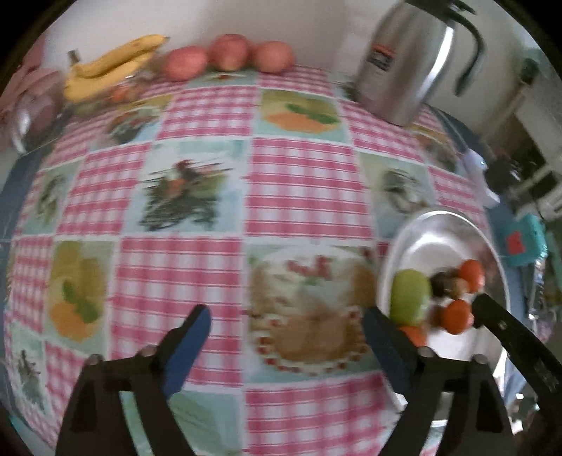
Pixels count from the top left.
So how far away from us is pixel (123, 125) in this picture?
0.209 meters

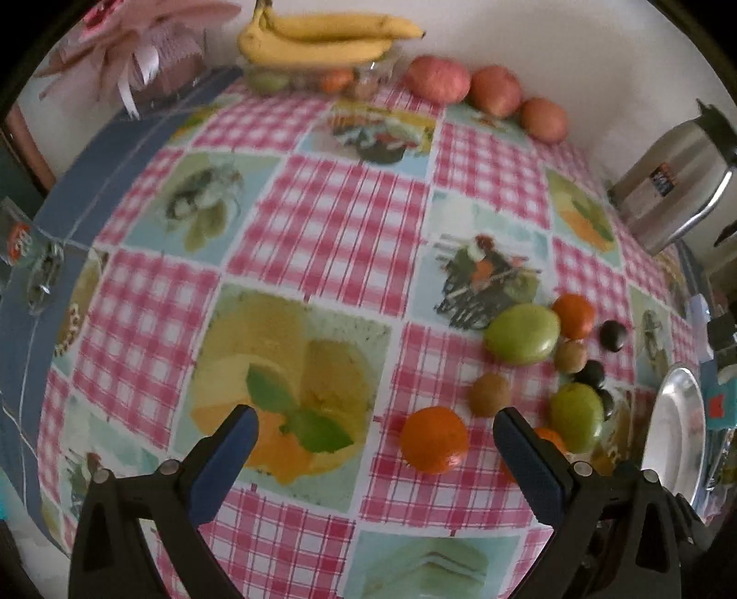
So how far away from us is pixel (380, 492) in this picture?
0.140 meters

